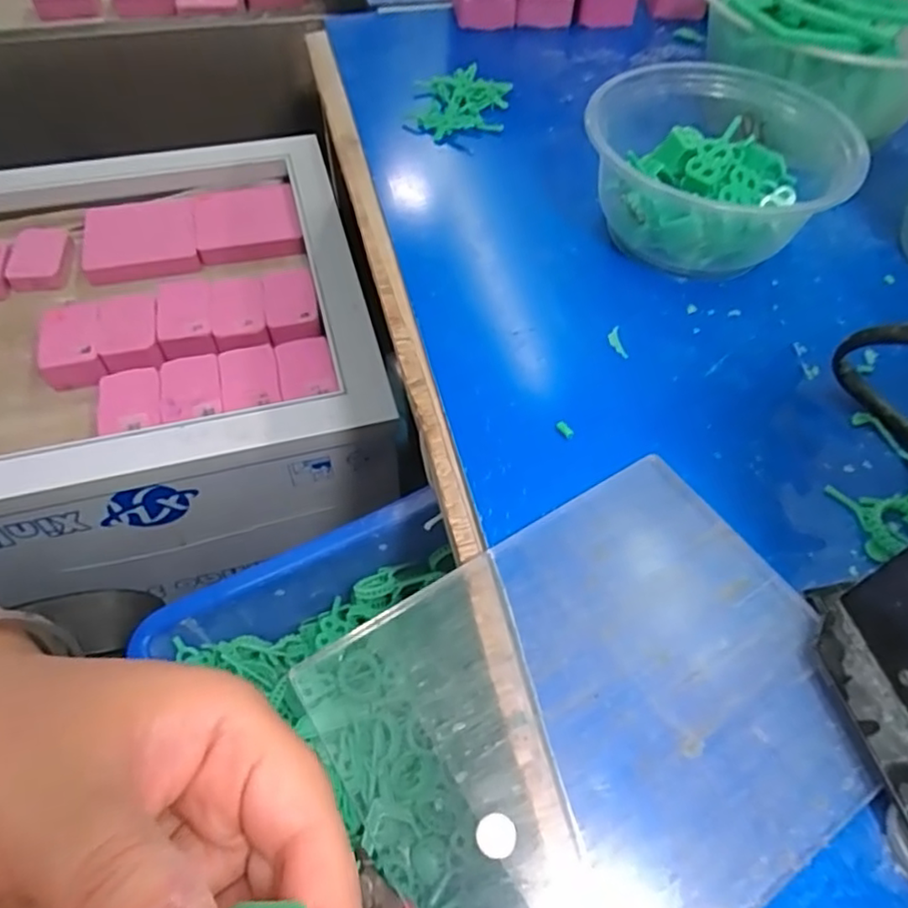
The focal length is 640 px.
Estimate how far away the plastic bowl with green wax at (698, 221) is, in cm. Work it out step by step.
Edges: (597, 169), (869, 169)
Actual span ≈ 14.9 cm
Apparent span = 869 − 597 = 272 px
Depth = focal length × actual span / apparent span = 640 × 14.9 / 272 = 35.1 cm
